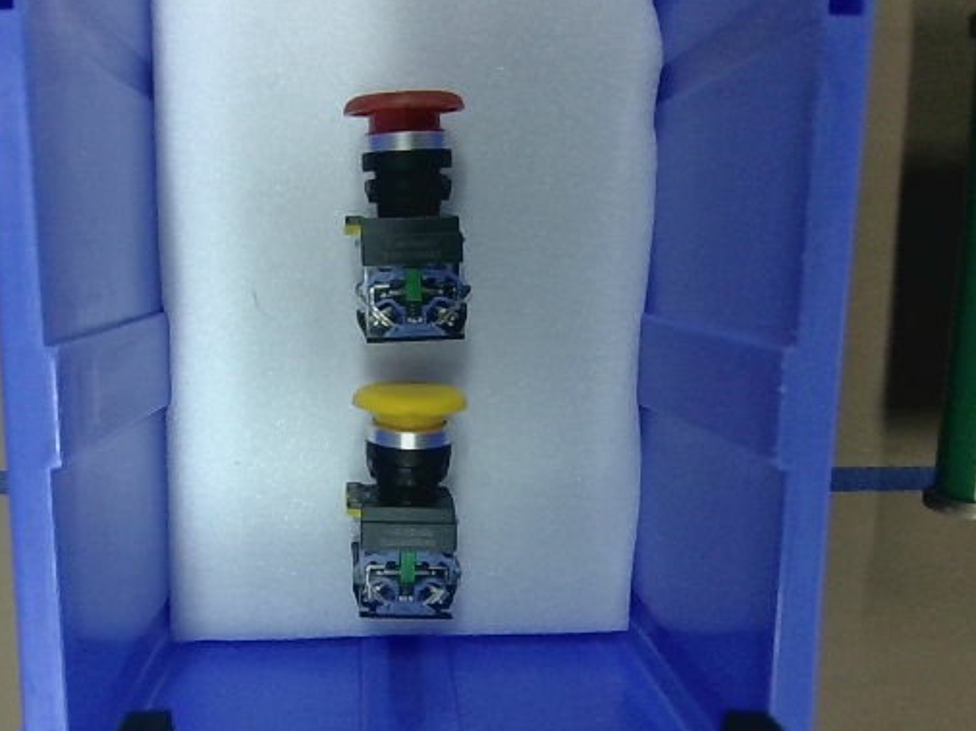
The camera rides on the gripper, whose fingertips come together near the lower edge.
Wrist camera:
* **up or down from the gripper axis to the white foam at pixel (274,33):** up
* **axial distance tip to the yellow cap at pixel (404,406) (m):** 0.138
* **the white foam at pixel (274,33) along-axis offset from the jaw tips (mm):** 162
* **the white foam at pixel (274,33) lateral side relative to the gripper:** left
